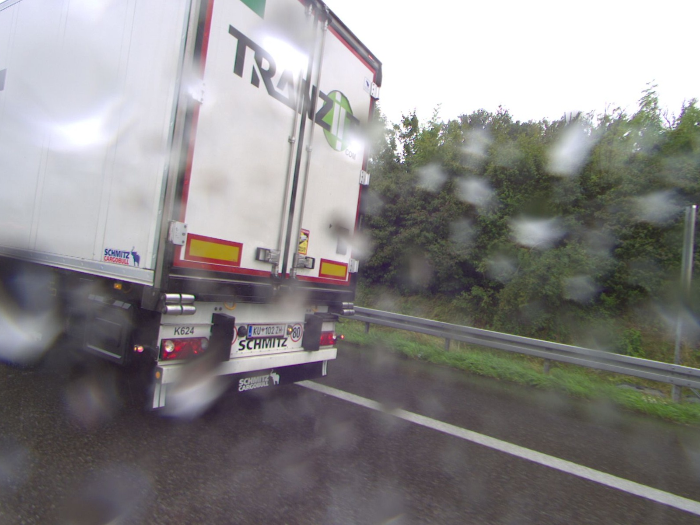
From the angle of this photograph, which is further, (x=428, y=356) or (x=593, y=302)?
(x=593, y=302)

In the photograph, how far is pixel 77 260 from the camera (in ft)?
12.5

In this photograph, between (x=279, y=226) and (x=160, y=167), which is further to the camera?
(x=279, y=226)

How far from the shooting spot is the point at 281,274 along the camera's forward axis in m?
4.04

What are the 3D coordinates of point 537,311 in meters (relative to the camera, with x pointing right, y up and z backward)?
(5.01, -1.26, -11.35)

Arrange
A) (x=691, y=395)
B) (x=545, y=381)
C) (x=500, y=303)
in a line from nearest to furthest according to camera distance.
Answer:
(x=545, y=381) → (x=691, y=395) → (x=500, y=303)

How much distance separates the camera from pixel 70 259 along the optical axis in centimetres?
388

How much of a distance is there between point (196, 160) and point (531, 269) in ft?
30.2

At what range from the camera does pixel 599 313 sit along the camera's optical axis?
36.6ft

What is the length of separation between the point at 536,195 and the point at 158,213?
11.1 metres

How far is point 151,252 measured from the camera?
11.0 ft

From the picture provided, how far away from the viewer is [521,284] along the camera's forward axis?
1079 cm

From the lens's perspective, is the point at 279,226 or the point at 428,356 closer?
the point at 279,226

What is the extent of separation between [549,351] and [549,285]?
3.32 meters

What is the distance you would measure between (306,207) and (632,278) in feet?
32.5

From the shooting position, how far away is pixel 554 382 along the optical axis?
24.5 feet

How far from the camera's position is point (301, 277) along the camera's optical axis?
14.5 feet

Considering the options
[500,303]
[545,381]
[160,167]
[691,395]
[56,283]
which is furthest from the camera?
[500,303]

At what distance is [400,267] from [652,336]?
701 centimetres

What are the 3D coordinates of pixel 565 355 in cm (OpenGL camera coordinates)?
(393, -162, -768)

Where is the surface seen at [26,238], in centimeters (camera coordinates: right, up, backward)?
(-322, 23, -444)

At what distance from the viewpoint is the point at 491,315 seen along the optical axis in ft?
40.9

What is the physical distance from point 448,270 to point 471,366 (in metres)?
4.60
